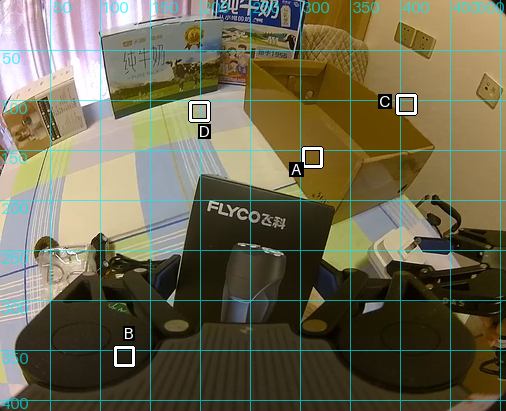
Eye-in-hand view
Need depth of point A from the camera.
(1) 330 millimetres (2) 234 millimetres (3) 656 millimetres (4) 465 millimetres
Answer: 1
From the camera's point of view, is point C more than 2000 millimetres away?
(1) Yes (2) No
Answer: 2
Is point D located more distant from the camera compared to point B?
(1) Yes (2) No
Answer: 1
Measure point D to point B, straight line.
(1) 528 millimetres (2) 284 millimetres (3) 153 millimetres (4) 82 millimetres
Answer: 1
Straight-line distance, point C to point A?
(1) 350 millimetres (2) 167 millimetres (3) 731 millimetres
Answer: 3
